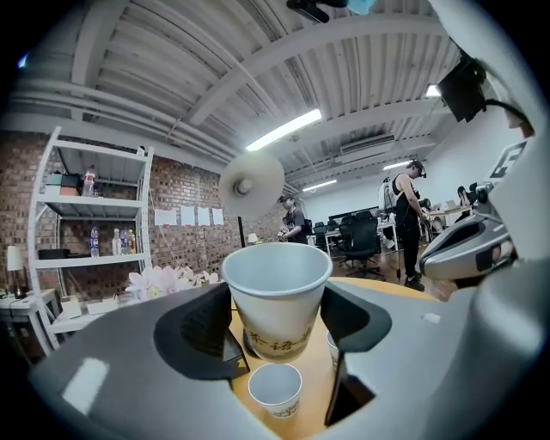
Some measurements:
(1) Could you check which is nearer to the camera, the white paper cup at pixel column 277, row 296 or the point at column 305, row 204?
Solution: The white paper cup at pixel column 277, row 296 is closer.
